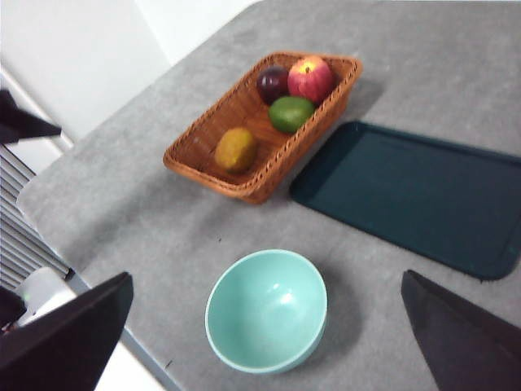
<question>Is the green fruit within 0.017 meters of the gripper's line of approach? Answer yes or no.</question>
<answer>No.</answer>
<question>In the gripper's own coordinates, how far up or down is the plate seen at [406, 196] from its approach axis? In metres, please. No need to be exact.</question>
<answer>down: 0.09</answer>
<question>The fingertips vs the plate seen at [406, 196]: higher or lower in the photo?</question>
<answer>Lower.</answer>
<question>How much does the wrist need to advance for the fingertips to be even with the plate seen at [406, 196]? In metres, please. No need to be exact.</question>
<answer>0.30</answer>
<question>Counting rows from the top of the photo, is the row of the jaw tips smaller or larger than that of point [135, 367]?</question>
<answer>Smaller.</answer>
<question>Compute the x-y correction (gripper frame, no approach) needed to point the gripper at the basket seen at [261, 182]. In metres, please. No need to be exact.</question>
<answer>left: 0.01, down: 0.08</answer>
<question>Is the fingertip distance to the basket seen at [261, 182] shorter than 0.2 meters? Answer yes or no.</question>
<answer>No.</answer>
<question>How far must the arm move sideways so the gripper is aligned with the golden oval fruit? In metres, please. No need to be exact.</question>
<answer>left: 0.04</answer>
